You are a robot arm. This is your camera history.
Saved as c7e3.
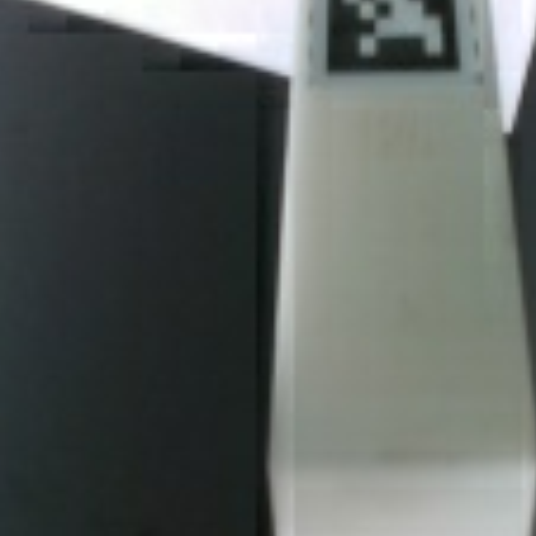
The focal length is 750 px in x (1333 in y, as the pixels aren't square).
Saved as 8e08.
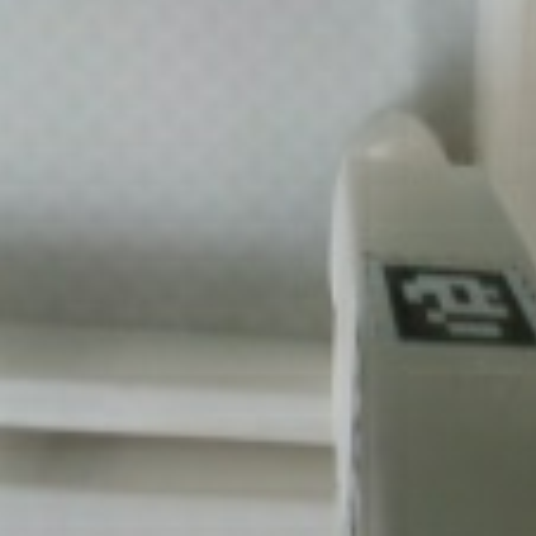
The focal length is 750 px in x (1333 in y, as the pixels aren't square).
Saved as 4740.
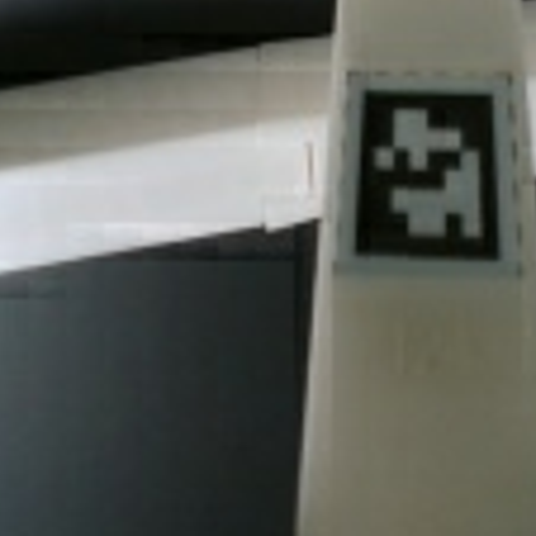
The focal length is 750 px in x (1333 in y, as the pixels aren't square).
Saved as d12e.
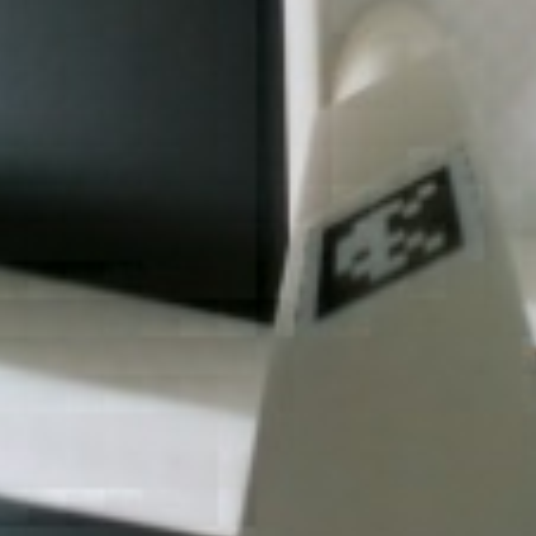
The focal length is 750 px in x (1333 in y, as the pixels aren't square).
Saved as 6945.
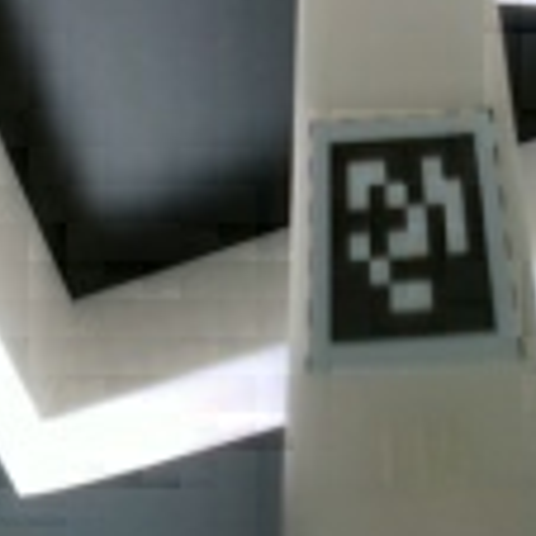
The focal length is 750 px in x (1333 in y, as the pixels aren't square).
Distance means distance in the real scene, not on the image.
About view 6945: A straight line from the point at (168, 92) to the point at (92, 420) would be 6.6 cm long.
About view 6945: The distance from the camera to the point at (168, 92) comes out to 23.4 cm.
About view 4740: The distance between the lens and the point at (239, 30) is 24.6 cm.
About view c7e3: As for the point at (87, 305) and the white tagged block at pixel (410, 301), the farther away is the point at (87, 305).
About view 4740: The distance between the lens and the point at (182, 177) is 23.4 cm.
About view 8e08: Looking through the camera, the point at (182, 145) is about 19.7 cm away.
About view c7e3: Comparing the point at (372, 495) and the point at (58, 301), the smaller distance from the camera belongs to the point at (372, 495).
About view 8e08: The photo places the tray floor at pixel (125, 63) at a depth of 19.5 cm.
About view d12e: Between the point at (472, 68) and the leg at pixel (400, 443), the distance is 12.7 cm.
